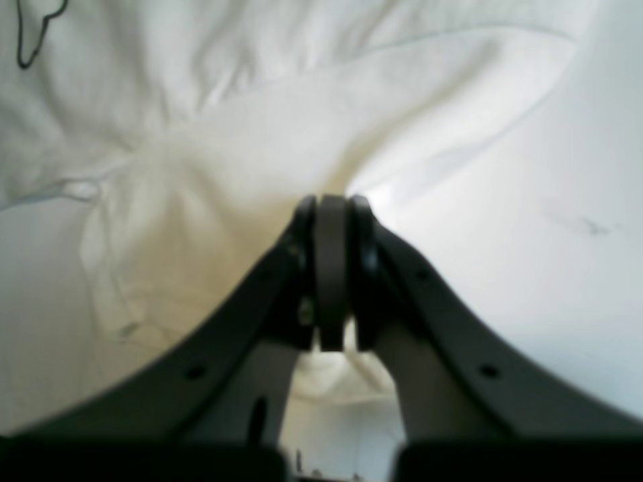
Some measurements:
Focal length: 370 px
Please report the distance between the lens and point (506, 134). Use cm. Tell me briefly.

The camera is 10.7 centimeters from point (506, 134).

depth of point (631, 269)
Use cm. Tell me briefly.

That's 9.8 centimeters.

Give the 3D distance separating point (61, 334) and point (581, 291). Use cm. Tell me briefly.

approx 22.4 centimeters

